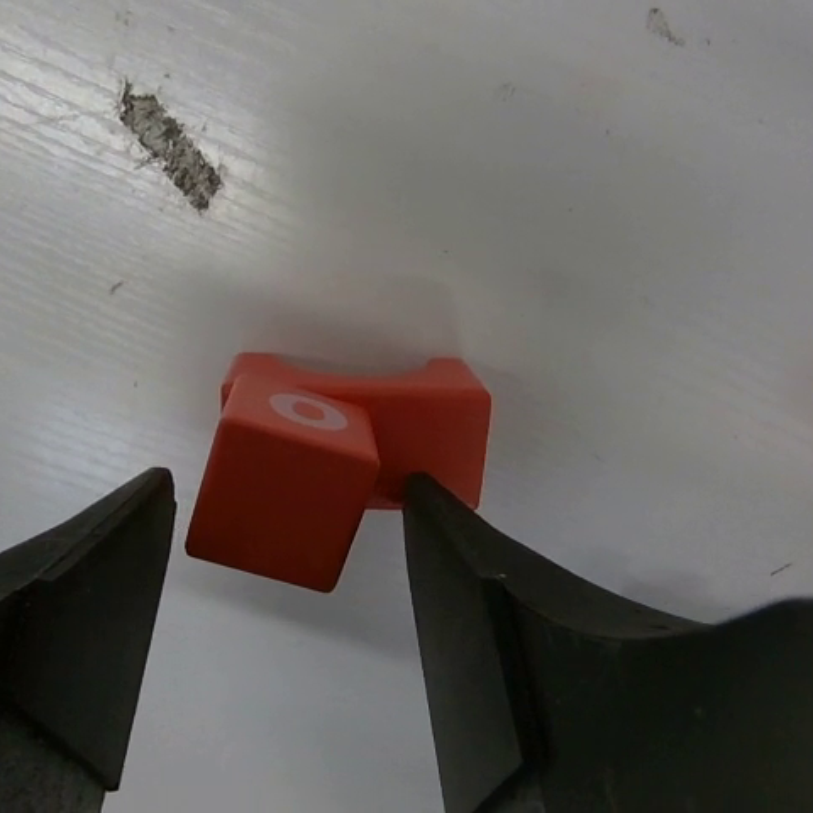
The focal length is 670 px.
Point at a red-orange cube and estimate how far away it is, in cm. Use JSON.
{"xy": [271, 492], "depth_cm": 12.0}
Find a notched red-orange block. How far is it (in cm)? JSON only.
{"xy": [432, 424], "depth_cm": 14.6}
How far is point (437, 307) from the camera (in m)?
0.168
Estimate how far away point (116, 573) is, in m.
0.106
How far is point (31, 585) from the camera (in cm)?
8.1
